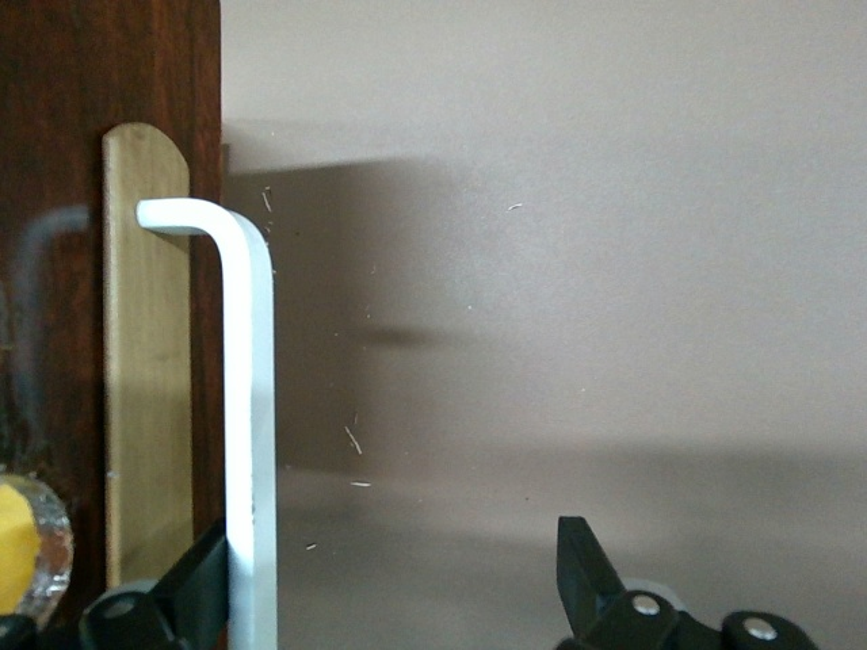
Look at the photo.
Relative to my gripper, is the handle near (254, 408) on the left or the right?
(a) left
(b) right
(a)
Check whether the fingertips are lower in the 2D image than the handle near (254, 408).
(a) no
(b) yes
(b)
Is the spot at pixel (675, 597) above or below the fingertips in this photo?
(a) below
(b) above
(a)
